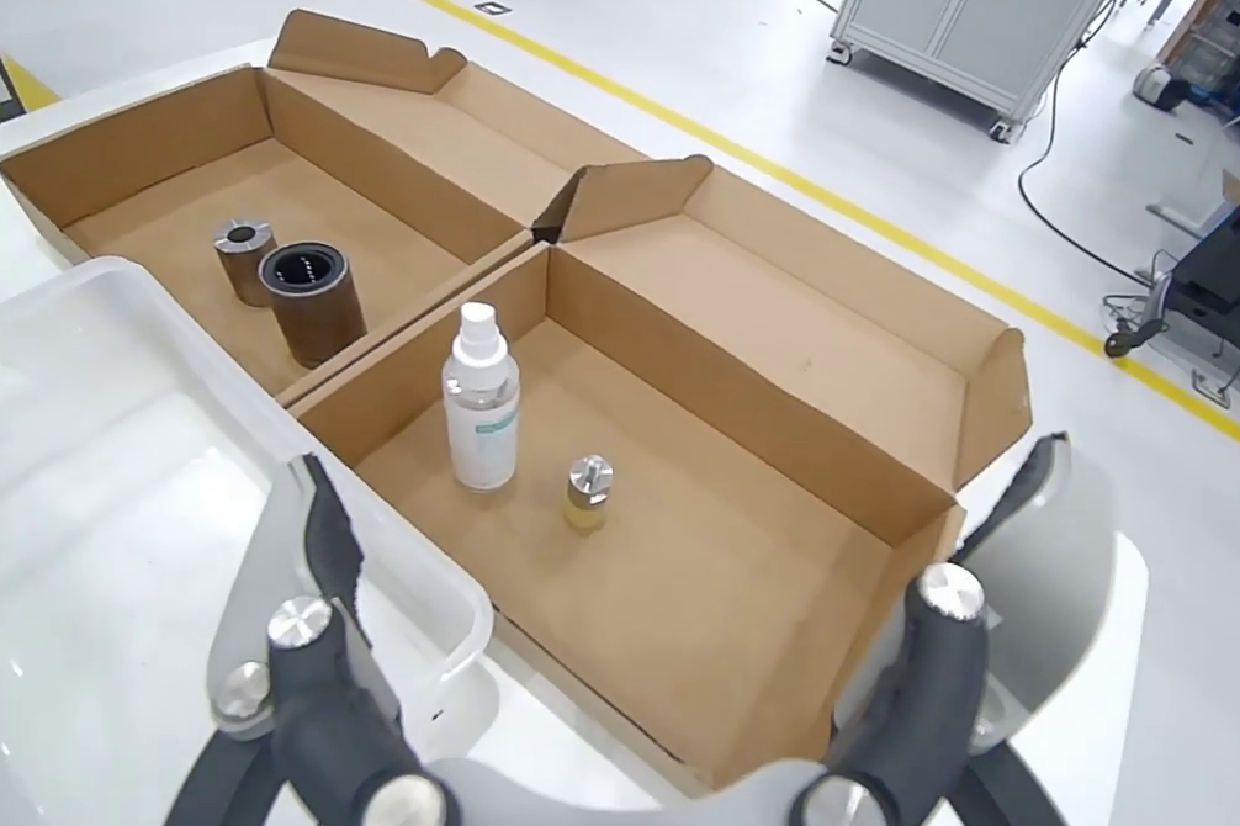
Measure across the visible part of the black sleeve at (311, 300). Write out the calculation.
Actual size ≈ 5.1 cm
Opposite edges: (276, 316), (354, 283)
Apparent size = √((354 - 276)² + (316 - 283)²) = 85 px
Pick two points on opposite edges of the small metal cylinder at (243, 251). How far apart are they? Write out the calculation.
Actual size ≈ 5.6 cm
Opposite edges: (241, 301), (245, 221)
Apparent size = √((245 - 241)² + (301 - 221)²) = 80 px
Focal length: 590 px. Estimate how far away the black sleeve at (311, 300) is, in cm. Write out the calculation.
Distance from the camera = focal length · actual size / apparent size = 590 · 5.1 / 85 = 35.4 cm
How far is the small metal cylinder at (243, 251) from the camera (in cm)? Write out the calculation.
Distance from the camera = focal length · actual size / apparent size = 590 · 5.6 / 80 = 41.3 cm
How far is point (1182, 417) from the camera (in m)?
1.434
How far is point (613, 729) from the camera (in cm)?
28.1
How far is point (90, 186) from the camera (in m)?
0.433
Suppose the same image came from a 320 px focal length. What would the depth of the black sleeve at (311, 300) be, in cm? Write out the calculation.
Distance from the camera = focal length · actual size / apparent size = 320 · 5.1 / 85 = 19.2 cm
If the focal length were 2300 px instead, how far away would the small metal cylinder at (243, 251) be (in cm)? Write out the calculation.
Distance from the camera = focal length · actual size / apparent size = 2300 · 5.6 / 80 = 161.0 cm
